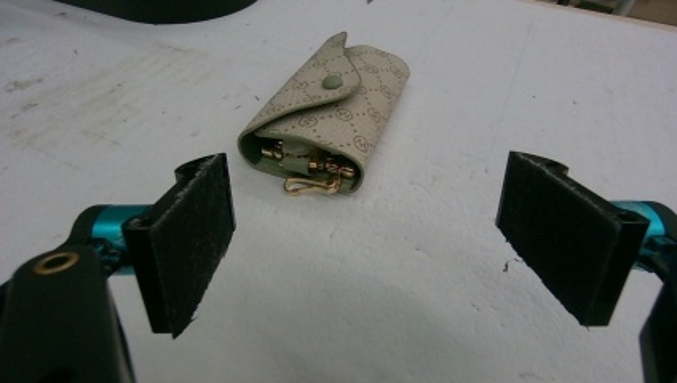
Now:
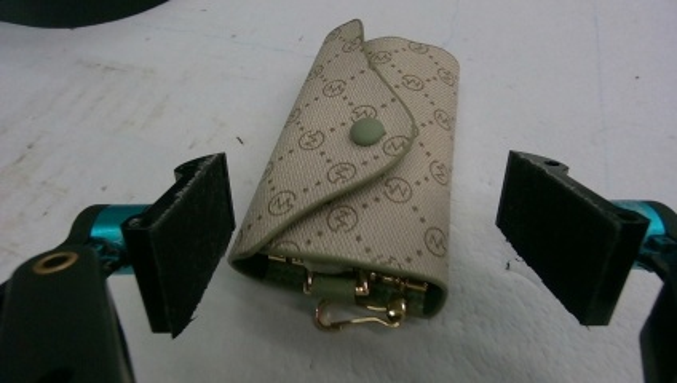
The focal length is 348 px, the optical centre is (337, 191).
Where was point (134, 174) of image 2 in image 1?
[185, 107]
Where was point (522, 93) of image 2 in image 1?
[453, 95]
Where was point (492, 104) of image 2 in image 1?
[430, 99]
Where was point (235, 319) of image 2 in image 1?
[234, 183]
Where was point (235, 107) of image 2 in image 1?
[257, 80]
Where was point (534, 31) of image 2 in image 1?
[473, 62]
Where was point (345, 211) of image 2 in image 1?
[311, 119]
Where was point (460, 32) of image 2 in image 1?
[422, 57]
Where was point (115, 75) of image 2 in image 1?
[180, 54]
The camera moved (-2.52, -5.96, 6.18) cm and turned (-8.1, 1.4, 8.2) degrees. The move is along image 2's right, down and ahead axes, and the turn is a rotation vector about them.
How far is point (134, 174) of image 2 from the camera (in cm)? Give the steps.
Match in image 1: (185, 107)
Lens distortion: small
With the camera's turn undone = (185, 107) rotated by (8.1, -1.4, -8.2) degrees = (154, 76)
Shift in y = 76 − 174 = -98 px
Pixels from centre = 76 − 191 = -115 px
Depth = (focal length × move down − pixels from centre × move ahead) ÷ shift = (348 × (-5.96) − (-115) × 6.18) ÷ (-98) = (-2074.08 − (-710.7)) ÷ (-98) = -1363.38 ÷ (-98) = 13.9 cm
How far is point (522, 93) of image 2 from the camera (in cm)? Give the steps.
Match in image 1: (453, 95)
Lens distortion: small
With the camera's turn undone = (453, 95) rotated by (8.1, -1.4, -8.2) degrees = (431, 25)
Shift in x = 431 − 522 = -91 px
Pixels from centre = 431 − 337 = 94 px
Depth = (focal length × move right − pixels from centre × move ahead) ÷ shift = (348 × (-2.52) − 94 × 6.18) ÷ (-91) = (-876.96 − 580.92) ÷ (-91) = -1457.88 ÷ (-91) = 16.0 cm
